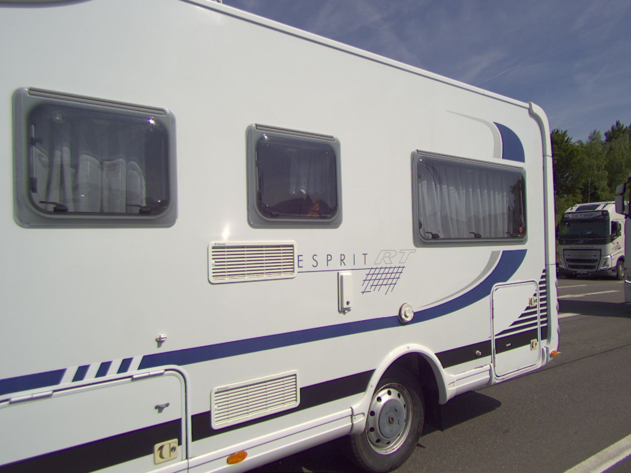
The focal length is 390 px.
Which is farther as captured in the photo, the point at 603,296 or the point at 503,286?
the point at 603,296

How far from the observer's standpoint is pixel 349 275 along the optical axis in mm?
2227

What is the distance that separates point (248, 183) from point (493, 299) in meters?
2.15

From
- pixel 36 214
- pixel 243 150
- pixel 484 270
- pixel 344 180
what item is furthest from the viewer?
pixel 484 270

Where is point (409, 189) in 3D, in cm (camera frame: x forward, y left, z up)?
(253, -61, 29)

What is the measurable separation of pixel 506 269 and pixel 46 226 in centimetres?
308

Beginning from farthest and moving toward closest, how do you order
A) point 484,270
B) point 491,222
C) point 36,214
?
point 491,222, point 484,270, point 36,214

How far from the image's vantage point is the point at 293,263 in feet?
6.64

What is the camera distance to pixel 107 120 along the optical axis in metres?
1.58

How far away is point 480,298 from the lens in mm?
2920

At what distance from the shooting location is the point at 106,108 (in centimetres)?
149

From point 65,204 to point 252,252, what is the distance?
83 cm

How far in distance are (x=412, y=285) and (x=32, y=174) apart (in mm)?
2085

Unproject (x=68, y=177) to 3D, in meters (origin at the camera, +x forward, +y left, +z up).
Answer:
(1.53, 0.99, 0.23)

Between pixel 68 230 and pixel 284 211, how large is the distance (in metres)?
2.61

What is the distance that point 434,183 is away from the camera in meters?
2.87

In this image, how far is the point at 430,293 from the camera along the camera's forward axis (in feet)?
8.54

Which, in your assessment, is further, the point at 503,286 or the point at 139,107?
the point at 503,286

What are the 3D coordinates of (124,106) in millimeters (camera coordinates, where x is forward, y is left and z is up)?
(1592, 796, 520)

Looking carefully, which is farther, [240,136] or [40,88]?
[240,136]

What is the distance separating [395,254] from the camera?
244cm

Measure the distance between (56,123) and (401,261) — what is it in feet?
6.33

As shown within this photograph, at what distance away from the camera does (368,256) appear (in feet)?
7.59
